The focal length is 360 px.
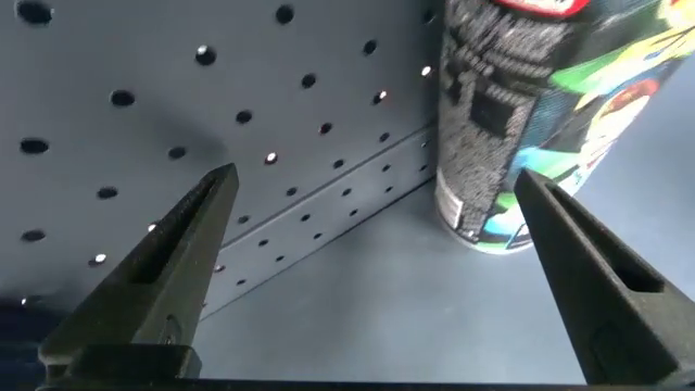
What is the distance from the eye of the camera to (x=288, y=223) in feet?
0.582

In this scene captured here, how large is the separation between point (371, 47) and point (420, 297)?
0.422 ft

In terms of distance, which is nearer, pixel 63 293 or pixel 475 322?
pixel 63 293

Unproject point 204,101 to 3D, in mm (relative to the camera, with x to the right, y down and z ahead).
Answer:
(-43, -30, 107)

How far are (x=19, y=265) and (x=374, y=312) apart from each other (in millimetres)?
149

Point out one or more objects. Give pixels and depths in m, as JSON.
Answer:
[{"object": "can", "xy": [500, 129], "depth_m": 0.126}]

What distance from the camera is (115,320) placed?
0.069 metres

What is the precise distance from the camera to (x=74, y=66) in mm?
83

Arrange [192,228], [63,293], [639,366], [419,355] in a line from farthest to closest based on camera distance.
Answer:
[419,355] > [63,293] > [192,228] > [639,366]

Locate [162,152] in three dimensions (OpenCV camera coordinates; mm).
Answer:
(-59, -15, 112)

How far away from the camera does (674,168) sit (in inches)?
8.12

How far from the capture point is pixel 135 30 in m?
0.084

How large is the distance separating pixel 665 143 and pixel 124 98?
0.919 feet

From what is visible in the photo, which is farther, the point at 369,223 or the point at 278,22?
the point at 369,223

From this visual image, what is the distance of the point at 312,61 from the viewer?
0.379ft

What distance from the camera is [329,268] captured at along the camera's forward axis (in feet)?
0.678

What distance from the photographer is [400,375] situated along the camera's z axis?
17.5 cm

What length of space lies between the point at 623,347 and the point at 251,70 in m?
0.117
